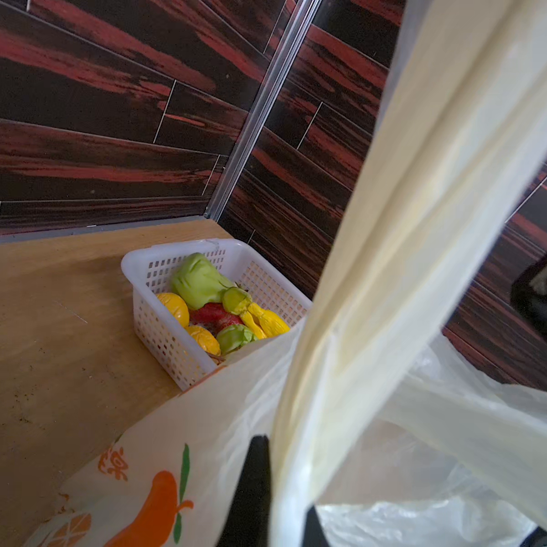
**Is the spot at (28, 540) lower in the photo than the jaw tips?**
Yes.

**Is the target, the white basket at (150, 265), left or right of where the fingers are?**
Left.

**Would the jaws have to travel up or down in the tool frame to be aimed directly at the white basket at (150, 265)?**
Down.

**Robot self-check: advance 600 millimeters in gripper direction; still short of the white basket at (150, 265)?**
No.

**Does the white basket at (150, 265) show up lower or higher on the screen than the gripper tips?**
Higher.

